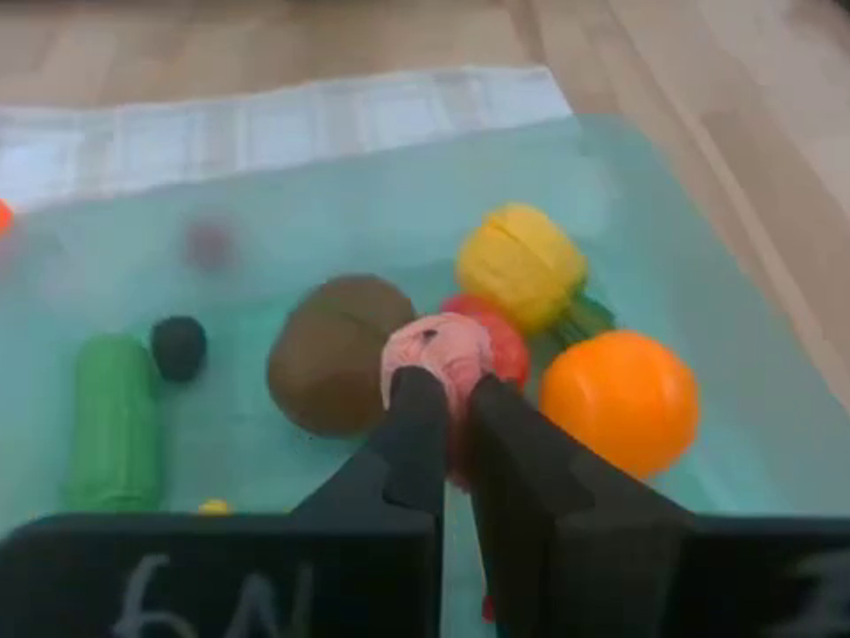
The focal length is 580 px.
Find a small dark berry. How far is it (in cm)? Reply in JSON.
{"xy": [177, 346], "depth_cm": 23.8}
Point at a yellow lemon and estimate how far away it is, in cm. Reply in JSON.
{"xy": [519, 263], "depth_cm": 22.9}
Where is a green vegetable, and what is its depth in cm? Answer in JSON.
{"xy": [114, 422], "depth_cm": 21.0}
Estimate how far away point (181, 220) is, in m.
0.236
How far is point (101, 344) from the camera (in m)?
0.230
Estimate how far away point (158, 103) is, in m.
0.368
